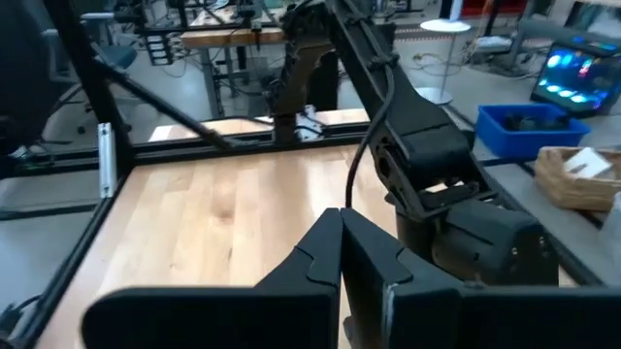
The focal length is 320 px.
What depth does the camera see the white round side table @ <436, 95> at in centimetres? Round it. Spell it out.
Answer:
Three hundred six centimetres.
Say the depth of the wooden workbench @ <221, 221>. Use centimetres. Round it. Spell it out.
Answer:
Fifty-six centimetres.
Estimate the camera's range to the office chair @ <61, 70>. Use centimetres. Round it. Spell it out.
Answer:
Two hundred eighty-one centimetres.
